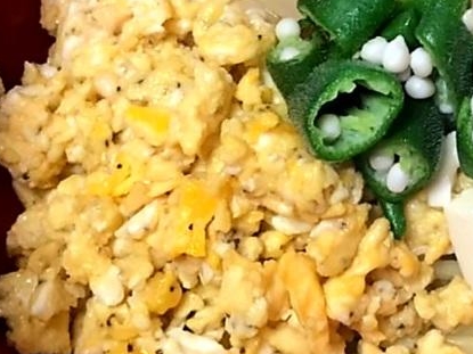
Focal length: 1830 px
Prompt: Estimate the distance from the camera to the chopped vegetable garnish at (405, 158). A rough figure will do.
Response: Approximately 0.23 meters.

Prompt: What's the distance to point (235, 136) from the camera position? A rough figure will do.
Response: Somewhere near 0.23 meters.

Prompt: Judge whether point (342, 150) lies more than 0.1 meters away from the camera. Yes or no?
Response: yes

Prompt: Can you estimate how far the chopped vegetable garnish at (405, 158) is from point (235, 136)? A rough figure will do.
Response: They're about 0.02 meters apart.

Prompt: Could you estimate how far point (163, 188) is from the camera? A rough figure will do.
Response: That's 0.22 meters.

Prompt: Give me the range from the camera to point (100, 51). A rough figure will do.
Response: The camera is 0.23 meters from point (100, 51).

Prompt: Point (163, 188) and point (100, 51): distance? A rough figure will do.
Response: Straight line: 0.02 meters.

